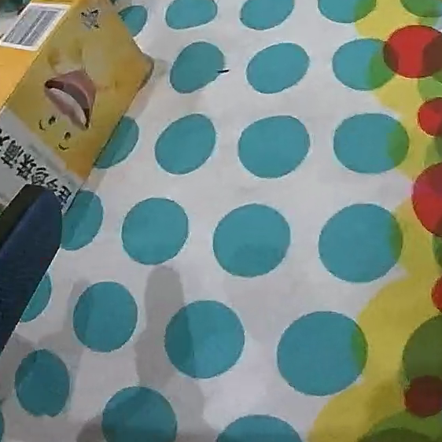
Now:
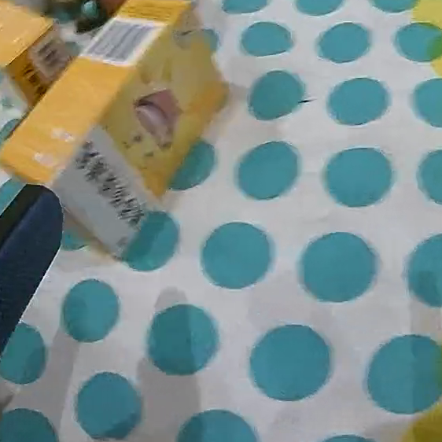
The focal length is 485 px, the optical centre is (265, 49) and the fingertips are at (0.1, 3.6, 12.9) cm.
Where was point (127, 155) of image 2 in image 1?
[42, 137]
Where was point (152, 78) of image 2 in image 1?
[59, 60]
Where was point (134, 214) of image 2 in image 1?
[59, 194]
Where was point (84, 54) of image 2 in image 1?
[1, 42]
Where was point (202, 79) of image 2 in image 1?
[123, 56]
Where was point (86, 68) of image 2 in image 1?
[0, 56]
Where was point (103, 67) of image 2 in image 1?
[16, 53]
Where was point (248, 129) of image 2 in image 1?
[169, 103]
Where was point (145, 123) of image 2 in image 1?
[58, 105]
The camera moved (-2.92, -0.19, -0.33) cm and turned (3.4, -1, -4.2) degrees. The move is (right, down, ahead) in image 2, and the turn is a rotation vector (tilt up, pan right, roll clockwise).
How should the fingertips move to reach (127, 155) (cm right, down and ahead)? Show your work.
Same point in image 1: (42, 137)
Lens distortion: too large to triangulate
Estimated depth: about 15.3 cm
Right of the camera: about -4.6 cm
Down from the camera: about 3.5 cm
Offset = (right, down, depth) - fingertips = (-4.6, 3.5, 15.3) - (0.1, 3.6, 12.9) = (-4.7, -0.1, 2.4) cm
Would the fingertips close on that exact spot? no
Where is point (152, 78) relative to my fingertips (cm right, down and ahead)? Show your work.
Same point in image 1: (59, 60)
Lens distortion: too large to triangulate
Estimated depth: about 16.0 cm
Right of the camera = (x - centre x) * depth / focal length = (152 - 265) * 16.0 / 485 = -3.7 cm
Down from the camera = (y - centre y) * depth / focal length = (78 - 49) * 16.0 / 485 = 1.0 cm
Offset = (right, down, depth) - fingertips = (-3.7, 1.0, 16.0) - (0.1, 3.6, 12.9) = (-3.8, -2.6, 3.1) cm
Would the fingertips close on that exact spot? no
